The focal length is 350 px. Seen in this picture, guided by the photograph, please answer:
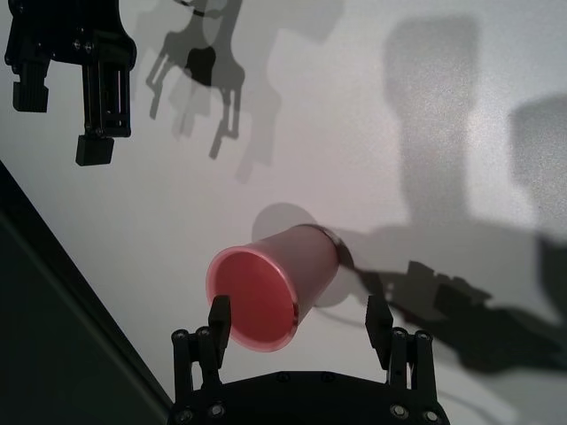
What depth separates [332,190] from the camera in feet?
0.840

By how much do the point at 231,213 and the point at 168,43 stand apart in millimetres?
162

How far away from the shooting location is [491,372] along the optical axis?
22.4 centimetres

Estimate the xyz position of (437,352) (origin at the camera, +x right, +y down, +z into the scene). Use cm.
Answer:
(10.9, 9.8, 24.0)

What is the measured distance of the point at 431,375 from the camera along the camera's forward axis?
0.126m

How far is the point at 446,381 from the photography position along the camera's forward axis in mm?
241

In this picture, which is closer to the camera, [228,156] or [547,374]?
[547,374]

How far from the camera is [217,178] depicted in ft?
1.022

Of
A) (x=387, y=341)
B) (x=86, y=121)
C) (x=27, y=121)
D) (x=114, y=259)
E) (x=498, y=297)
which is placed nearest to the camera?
(x=387, y=341)

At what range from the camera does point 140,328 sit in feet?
1.399

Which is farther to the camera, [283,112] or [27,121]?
[27,121]

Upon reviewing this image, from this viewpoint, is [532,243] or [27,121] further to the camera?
[27,121]

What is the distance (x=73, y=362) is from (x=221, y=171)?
0.817 meters

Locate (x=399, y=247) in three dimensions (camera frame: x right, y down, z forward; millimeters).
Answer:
(82, 24, 239)

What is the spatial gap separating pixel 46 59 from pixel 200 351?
0.224 metres

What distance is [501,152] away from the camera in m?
0.197

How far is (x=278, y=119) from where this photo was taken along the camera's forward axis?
0.267m

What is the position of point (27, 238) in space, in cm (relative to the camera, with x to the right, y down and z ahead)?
(-61.8, 6.5, 84.0)

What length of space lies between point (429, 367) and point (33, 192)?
561mm

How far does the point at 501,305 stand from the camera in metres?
0.213

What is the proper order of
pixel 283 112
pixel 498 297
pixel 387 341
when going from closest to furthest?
pixel 387 341 < pixel 498 297 < pixel 283 112

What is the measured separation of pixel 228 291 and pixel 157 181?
17.2 cm

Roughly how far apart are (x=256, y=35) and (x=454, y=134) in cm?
15.9
